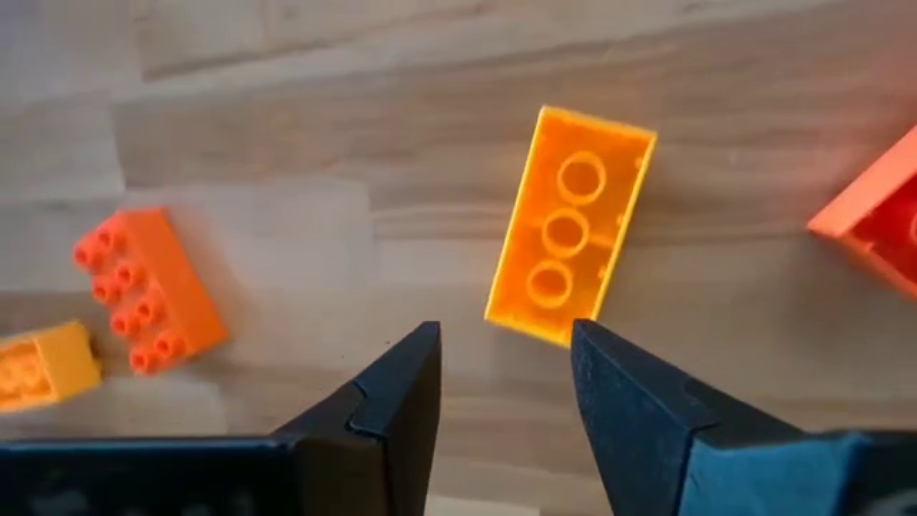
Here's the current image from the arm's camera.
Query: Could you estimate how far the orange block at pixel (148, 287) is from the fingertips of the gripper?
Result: 15.9 cm
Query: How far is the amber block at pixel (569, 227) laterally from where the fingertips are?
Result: Right: 2.0 cm
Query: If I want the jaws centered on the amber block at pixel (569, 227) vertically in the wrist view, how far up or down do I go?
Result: Up: 1.7 cm
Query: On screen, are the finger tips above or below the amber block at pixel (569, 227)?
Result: Below
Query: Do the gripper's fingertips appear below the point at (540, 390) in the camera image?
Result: No
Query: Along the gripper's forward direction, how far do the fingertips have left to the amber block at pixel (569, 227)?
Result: 3.5 cm
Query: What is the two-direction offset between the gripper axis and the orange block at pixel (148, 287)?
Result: Left: 13.9 cm, down: 2.0 cm
